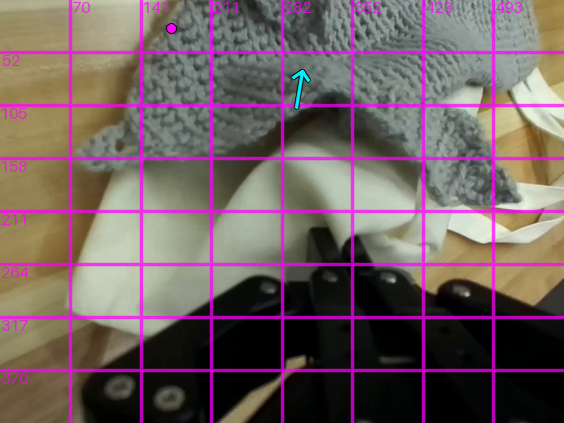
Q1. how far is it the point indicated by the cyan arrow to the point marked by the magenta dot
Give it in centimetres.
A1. 5.8

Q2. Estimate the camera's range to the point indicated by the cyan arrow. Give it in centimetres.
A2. 17.2

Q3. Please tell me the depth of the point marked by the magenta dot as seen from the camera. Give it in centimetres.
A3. 17.7

